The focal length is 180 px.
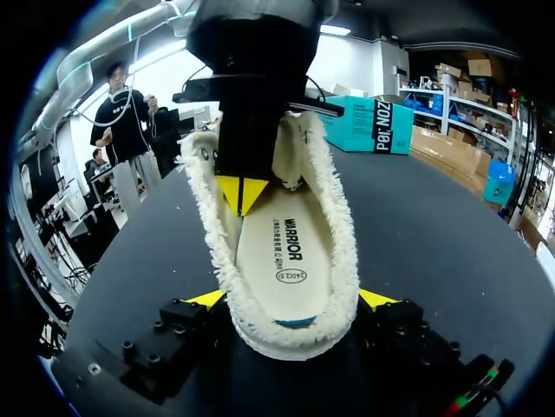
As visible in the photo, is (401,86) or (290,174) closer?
(290,174)

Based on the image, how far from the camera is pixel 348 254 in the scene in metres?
0.079

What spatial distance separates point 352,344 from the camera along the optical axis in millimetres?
83

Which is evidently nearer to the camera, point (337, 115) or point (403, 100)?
point (337, 115)

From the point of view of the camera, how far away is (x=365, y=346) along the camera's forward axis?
0.252 ft

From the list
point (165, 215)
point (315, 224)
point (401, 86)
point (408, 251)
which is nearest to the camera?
point (315, 224)

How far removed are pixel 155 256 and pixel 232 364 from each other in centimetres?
13.7

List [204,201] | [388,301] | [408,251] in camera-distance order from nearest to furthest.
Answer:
[388,301]
[204,201]
[408,251]

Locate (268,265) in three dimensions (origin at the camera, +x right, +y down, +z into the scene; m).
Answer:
(-0.011, 0.024, 0.097)

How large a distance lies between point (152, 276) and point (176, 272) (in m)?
0.029

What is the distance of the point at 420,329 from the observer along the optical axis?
0.049 m

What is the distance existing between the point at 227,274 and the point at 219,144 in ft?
0.302

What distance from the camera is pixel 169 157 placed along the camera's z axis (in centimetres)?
152.8

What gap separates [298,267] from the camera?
9.5 cm

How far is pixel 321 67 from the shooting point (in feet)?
7.106

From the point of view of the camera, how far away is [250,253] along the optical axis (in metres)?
0.105

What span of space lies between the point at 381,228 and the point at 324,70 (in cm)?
326.3

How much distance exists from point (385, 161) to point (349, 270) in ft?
1.288

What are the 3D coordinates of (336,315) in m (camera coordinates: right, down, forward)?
(0.020, 0.039, 0.066)

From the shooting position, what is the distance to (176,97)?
9.2 cm

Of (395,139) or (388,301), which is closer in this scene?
(388,301)

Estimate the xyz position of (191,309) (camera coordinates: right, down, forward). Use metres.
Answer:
(-0.043, 0.038, 0.064)

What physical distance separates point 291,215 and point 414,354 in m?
0.113
